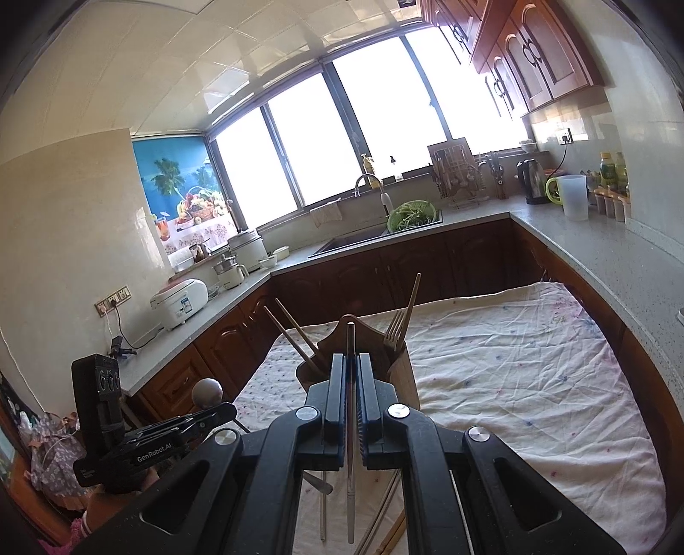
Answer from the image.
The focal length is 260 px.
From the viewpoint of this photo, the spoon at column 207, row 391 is 0.22 m away.
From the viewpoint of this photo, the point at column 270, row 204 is 2.25 m away.
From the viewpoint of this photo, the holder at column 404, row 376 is 0.32 m away.
